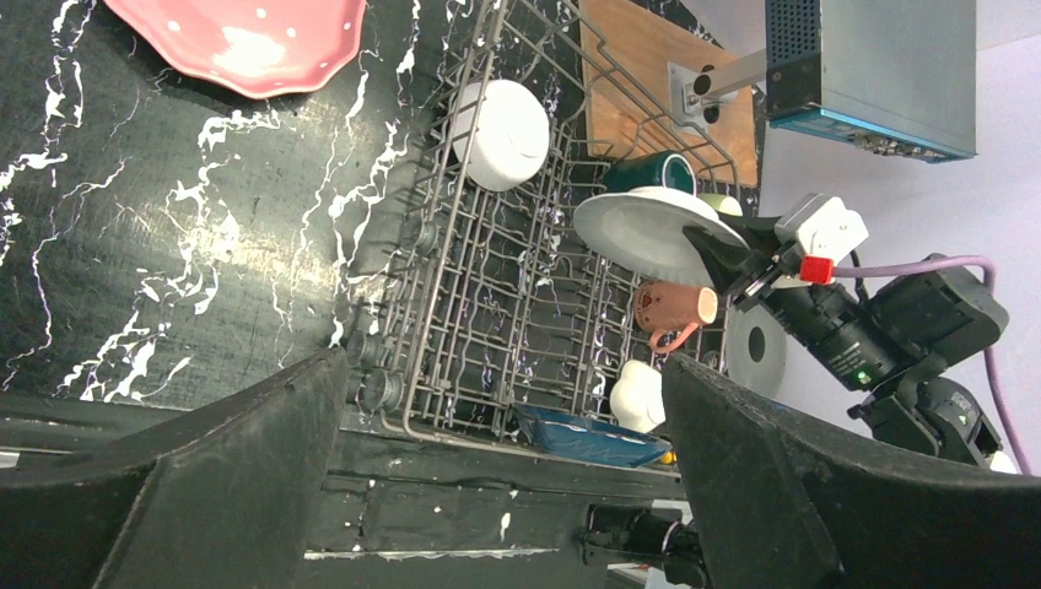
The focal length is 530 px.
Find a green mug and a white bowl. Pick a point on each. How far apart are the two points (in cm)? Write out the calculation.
Green mug: at (659, 168), depth ≈ 61.0 cm
White bowl: at (511, 129), depth ≈ 49.9 cm
Difference in the image plane ≈ 17.1 cm
Depth difference = 61.0 − 49.9 = 11.1 cm
Distance = √(difference in the image plane² + depth difference²) = √(17.1² + 11.1²) = 20.4 cm
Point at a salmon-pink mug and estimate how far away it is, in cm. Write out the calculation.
Location: (674, 307)
Edge pixels: (635, 317), (715, 317)
Apparent size = 715 − 635 = 80 px
Physical size ≈ 9.9 cm
Distance from the camera = focal length × physical size / apparent size = 530 × 9.9 / 80 = 65.6 cm
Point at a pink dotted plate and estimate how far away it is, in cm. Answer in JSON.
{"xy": [269, 48], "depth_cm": 41.5}
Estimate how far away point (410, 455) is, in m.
0.505
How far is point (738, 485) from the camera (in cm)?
10.2
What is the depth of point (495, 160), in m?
0.503
